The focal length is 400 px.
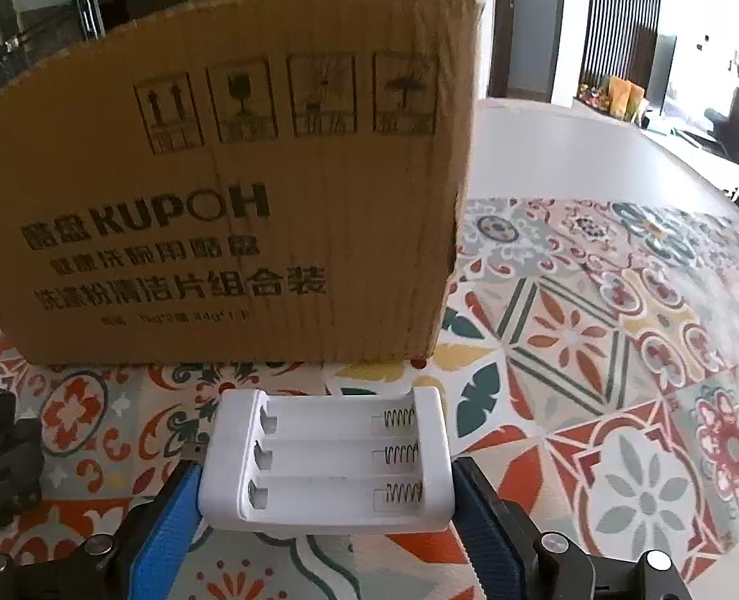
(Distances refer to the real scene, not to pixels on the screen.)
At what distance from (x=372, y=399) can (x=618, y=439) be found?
0.13 metres

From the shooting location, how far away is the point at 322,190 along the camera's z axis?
11.6 cm

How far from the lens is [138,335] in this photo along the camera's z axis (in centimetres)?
15.8

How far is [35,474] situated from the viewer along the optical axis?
0.356 ft

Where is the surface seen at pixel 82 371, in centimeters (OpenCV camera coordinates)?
(-16.2, 3.5, 17.8)

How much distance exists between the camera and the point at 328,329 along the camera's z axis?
162mm

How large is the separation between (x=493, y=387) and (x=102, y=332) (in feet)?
0.62

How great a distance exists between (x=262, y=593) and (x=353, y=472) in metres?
0.06

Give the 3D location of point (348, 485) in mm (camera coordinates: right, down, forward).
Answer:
(-5, 54, 106)

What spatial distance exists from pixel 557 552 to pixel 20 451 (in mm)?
184

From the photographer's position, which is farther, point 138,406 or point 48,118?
point 138,406

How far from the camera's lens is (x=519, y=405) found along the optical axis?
0.564 feet

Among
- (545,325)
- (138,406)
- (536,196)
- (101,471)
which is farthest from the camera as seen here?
(536,196)

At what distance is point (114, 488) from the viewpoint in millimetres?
133

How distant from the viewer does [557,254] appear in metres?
0.26

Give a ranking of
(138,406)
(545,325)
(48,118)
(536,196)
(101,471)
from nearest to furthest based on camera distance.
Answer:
(48,118), (101,471), (138,406), (545,325), (536,196)

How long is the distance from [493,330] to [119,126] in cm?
19.0

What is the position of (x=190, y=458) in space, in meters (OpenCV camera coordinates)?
(-0.075, 0.066, 0.145)

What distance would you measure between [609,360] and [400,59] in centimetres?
18.8

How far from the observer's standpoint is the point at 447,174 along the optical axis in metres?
0.11

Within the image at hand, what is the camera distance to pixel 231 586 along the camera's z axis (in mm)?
111

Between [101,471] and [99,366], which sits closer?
[101,471]
